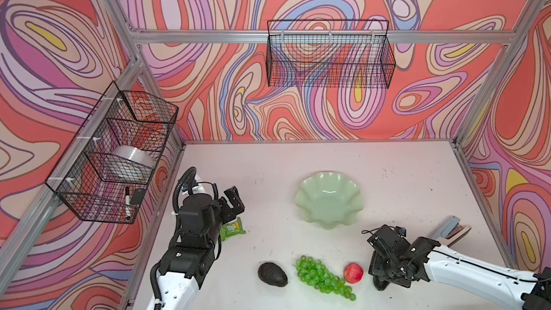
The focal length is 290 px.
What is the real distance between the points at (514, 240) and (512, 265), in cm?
8.3
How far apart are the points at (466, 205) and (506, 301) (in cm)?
65.1
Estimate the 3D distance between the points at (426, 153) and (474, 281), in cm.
78.3
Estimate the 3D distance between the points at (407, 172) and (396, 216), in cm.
22.0
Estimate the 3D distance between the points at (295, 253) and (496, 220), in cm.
73.2
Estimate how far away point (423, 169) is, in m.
1.153
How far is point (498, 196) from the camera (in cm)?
103.3
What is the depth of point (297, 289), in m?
0.854
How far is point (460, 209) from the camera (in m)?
1.043
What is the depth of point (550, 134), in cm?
81.2
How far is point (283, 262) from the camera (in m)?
0.900
